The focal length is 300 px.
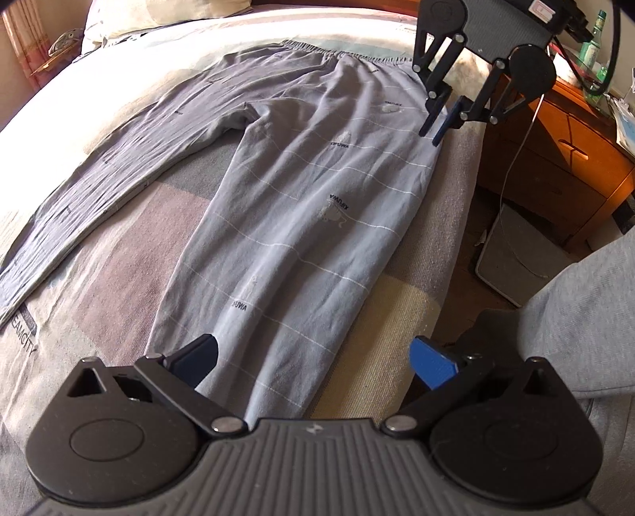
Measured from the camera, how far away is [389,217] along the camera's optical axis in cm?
23.9

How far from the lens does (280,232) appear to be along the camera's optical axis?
23.8cm

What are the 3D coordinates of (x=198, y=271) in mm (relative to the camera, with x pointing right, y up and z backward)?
(-92, -4, -222)

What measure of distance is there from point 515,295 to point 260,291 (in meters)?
0.74

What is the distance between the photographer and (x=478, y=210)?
79.6cm

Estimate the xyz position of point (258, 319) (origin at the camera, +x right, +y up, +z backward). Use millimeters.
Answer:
(-40, -37, -204)

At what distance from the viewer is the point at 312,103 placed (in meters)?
0.32

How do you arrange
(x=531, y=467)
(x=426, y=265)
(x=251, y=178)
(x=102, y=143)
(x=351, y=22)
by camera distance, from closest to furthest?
(x=531, y=467) → (x=426, y=265) → (x=251, y=178) → (x=102, y=143) → (x=351, y=22)

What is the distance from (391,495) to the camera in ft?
0.13

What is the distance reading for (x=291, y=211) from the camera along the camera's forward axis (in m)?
0.25

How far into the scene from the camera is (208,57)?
1.437ft

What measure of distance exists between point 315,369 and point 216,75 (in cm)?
45.5

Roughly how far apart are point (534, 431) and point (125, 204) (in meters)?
0.36

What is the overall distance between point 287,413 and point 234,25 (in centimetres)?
80.6

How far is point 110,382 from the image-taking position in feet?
0.22

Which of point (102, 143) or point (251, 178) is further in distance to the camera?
point (102, 143)

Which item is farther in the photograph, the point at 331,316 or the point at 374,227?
the point at 374,227
